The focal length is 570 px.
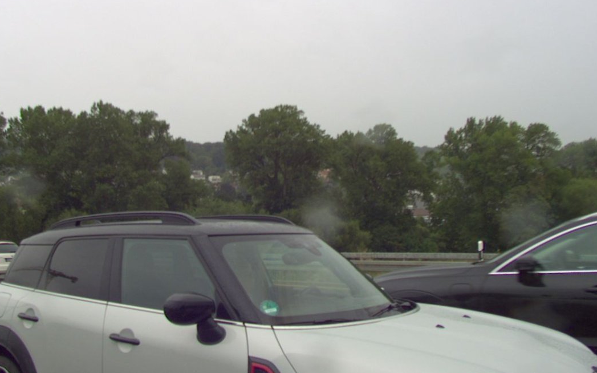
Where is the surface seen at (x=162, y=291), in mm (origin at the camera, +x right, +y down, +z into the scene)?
(-1075, 813, 4366)

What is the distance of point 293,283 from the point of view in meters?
4.14

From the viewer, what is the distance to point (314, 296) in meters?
3.97

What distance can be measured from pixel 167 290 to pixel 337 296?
1286mm

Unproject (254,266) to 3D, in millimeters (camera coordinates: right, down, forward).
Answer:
(-325, 577, 4210)

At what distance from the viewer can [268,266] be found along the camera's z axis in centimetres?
423

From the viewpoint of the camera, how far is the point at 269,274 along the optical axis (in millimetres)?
4151

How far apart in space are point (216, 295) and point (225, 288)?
22 cm

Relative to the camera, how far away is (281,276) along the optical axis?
4179 mm

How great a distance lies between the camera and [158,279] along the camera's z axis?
169 inches

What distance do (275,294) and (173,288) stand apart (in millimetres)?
827

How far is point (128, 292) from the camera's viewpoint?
494cm

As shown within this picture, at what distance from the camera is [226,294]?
4643 mm

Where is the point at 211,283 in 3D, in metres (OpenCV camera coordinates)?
(-0.71, 0.77, 4.55)

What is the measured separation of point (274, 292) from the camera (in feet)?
13.4
